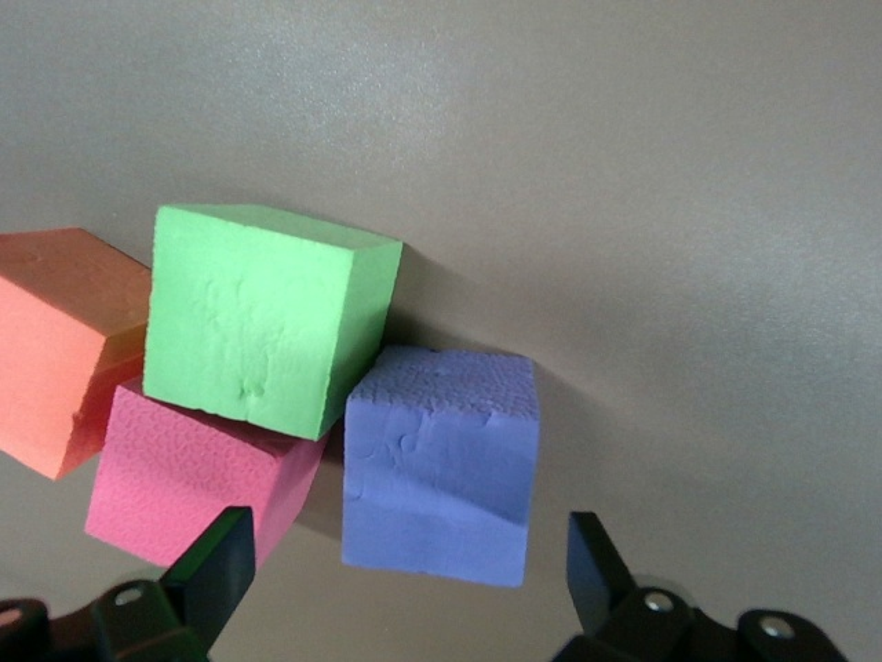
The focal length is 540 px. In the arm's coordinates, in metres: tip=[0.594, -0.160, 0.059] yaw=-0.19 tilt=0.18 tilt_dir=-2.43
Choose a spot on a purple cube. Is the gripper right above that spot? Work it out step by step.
Purple cube: pixel (441, 468)
Where the gripper would land: (414, 528)
Gap right in the picture ~ 0.009 m
Gap up in the picture ~ 0.022 m
Picture right, in the arm's axes = (cos(yaw), sin(yaw)) = (cos(-0.19), sin(-0.19)) = (0.982, -0.189)
Picture up, in the arm's axes = (-sin(yaw), cos(yaw)) = (0.189, 0.982)
Move = gap right * picture right + gap up * picture up = 0.009 * (0.982, -0.189) + 0.022 * (0.189, 0.982) = (0.013, 0.020) m
New position = tip + move = (0.594, -0.160) + (0.013, 0.020) = (0.607, -0.140) m
Distance to move = sqrt(0.013**2 + 0.020**2) = 0.024 m
Lined up (within 0.02 m)? 0.024 >= 0.02, so no
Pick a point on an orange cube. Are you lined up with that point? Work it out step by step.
Orange cube: pixel (61, 346)
Where the gripper would land: (414, 528)
Gap right in the picture ~ -0.112 m
Gap up in the picture ~ 0.060 m
Picture right, in the arm's axes = (cos(yaw), sin(yaw)) = (cos(-0.19), sin(-0.19)) = (0.982, -0.189)
Picture up, in the arm's axes = (-sin(yaw), cos(yaw)) = (0.189, 0.982)
Move = gap right * picture right + gap up * picture up = -0.112 * (0.982, -0.189) + 0.060 * (0.189, 0.982) = (-0.099, 0.080) m
New position = tip + move = (0.594, -0.160) + (-0.099, 0.080) = (0.495, -0.080) m
Distance to move = sqrt((-0.099)**2 + 0.080**2) = 0.127 m
Lined up (within 0.02 m)? 0.127 >= 0.02, so no
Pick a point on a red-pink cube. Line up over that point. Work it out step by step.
Red-pink cube: pixel (193, 476)
Where the gripper would land: (414, 528)
Gap right in the picture ~ -0.073 m
Gap up in the picture ~ 0.015 m
Picture right, in the arm's axes = (cos(yaw), sin(yaw)) = (cos(-0.19), sin(-0.19)) = (0.982, -0.189)
Picture up, in the arm's axes = (-sin(yaw), cos(yaw)) = (0.189, 0.982)
Move = gap right * picture right + gap up * picture up = -0.073 * (0.982, -0.189) + 0.015 * (0.189, 0.982) = (-0.069, 0.029) m
New position = tip + move = (0.594, -0.160) + (-0.069, 0.029) = (0.525, -0.131) m
Distance to move = sqrt((-0.069)**2 + 0.029**2) = 0.075 m
Lined up before moving (within 0.02 m)? 0.075 >= 0.02, so no
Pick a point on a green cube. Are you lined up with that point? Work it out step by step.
Green cube: pixel (262, 317)
Where the gripper would land: (414, 528)
Gap right in the picture ~ -0.043 m
Gap up in the picture ~ 0.069 m
Picture right, in the arm's axes = (cos(yaw), sin(yaw)) = (cos(-0.19), sin(-0.19)) = (0.982, -0.189)
Picture up, in the arm's axes = (-sin(yaw), cos(yaw)) = (0.189, 0.982)
Move = gap right * picture right + gap up * picture up = -0.043 * (0.982, -0.189) + 0.069 * (0.189, 0.982) = (-0.029, 0.076) m
New position = tip + move = (0.594, -0.160) + (-0.029, 0.076) = (0.565, -0.084) m
Distance to move = sqrt((-0.029)**2 + 0.076**2) = 0.081 m
Lined up (within 0.02 m)? 0.081 >= 0.02, so no
